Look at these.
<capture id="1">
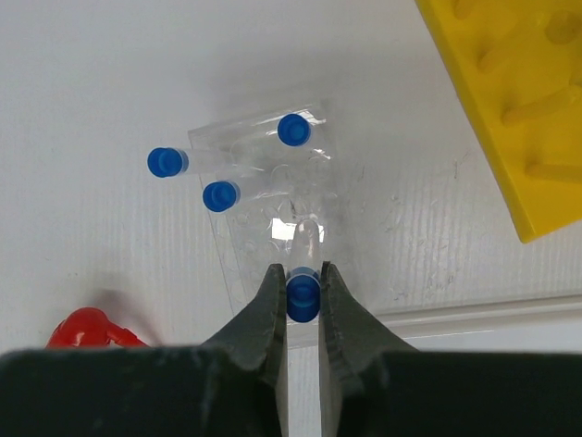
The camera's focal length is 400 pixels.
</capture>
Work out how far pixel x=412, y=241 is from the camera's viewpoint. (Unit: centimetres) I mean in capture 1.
24.1 cm
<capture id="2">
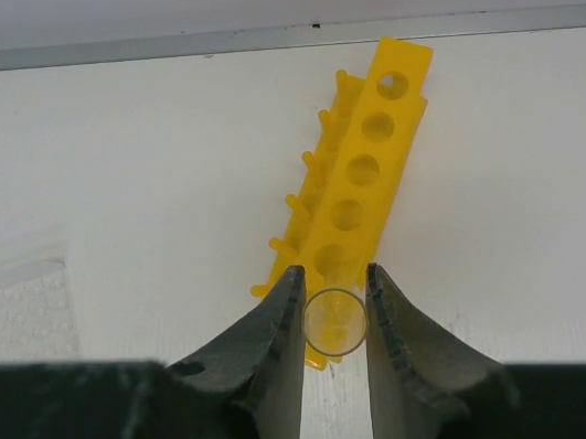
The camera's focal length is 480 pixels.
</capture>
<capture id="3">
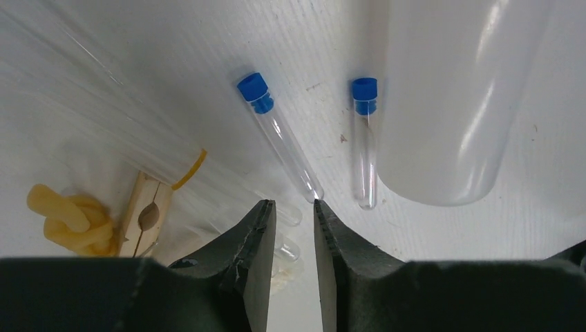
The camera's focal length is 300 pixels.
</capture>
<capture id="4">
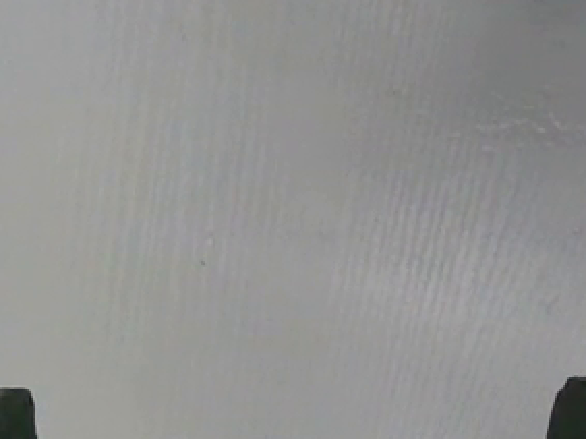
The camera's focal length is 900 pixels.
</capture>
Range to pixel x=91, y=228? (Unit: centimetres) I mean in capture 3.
14.8 cm
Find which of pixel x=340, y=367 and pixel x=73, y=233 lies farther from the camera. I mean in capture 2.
pixel x=73, y=233
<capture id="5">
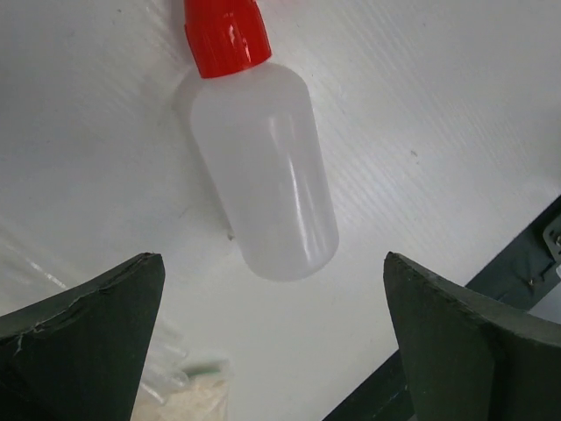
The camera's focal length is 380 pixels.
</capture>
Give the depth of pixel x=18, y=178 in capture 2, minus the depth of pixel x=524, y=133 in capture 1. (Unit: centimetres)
25.9 cm
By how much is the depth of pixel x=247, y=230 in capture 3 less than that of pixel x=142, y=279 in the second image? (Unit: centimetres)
32.8 cm
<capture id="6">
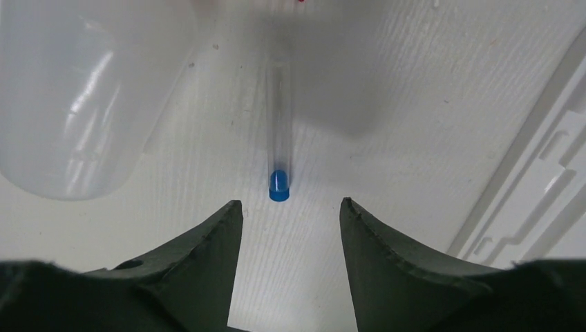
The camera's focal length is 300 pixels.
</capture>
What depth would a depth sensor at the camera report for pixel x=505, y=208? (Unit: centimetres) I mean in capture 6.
17.0 cm
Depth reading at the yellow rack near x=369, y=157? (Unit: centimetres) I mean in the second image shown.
31.5 cm
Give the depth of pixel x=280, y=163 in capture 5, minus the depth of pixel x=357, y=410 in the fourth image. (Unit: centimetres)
-13.5 cm
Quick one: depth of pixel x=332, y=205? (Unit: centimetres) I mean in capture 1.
24.8 cm
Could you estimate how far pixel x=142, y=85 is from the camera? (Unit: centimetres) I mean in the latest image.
11.9 cm
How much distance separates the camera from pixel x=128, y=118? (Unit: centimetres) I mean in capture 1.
26.8 cm
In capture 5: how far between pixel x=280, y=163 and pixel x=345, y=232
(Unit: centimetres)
11.9 cm
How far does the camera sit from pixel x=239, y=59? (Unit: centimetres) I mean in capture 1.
25.0 cm
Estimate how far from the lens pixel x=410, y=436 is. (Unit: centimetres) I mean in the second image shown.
6.4 cm
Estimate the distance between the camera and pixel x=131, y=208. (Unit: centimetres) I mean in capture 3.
15.3 cm
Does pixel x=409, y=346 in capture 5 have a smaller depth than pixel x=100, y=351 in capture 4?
yes
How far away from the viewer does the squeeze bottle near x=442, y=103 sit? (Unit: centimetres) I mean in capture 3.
12.2 cm
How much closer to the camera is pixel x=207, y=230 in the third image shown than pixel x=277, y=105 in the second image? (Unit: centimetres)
25.1 cm
